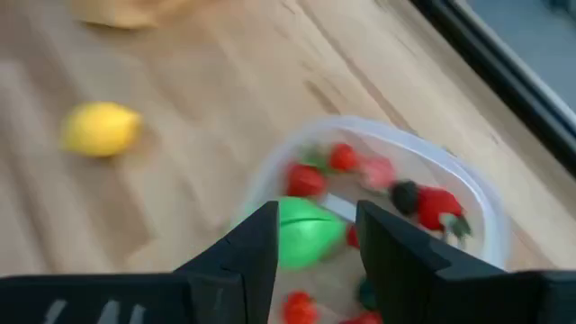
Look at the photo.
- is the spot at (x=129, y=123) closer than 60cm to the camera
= yep
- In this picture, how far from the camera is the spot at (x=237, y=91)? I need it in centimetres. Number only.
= 27.2
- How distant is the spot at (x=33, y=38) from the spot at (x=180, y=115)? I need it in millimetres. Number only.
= 179
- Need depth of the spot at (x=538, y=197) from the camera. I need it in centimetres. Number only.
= 24.3
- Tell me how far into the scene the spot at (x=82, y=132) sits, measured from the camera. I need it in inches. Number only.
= 9.0
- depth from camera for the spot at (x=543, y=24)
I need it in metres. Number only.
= 0.279
